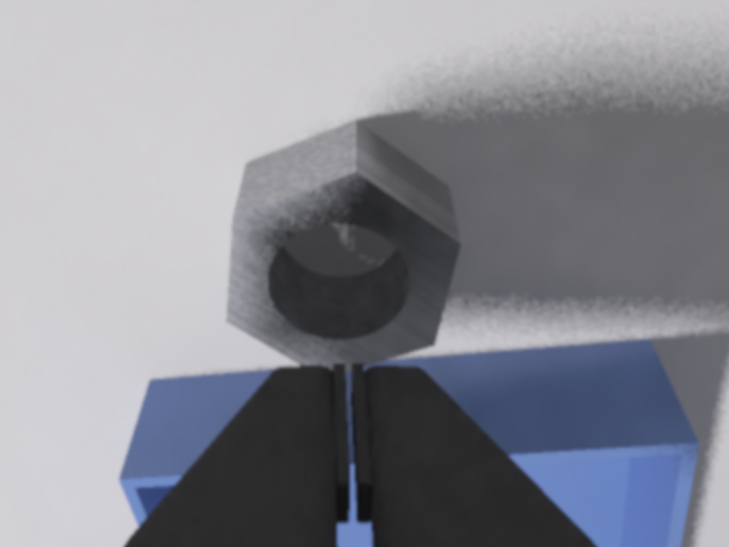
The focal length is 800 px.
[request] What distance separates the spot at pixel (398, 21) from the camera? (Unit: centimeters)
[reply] around 11.2 centimetres
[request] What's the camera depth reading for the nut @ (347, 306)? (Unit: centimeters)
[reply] around 13.0 centimetres
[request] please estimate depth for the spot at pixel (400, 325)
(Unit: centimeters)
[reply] around 12.1 centimetres
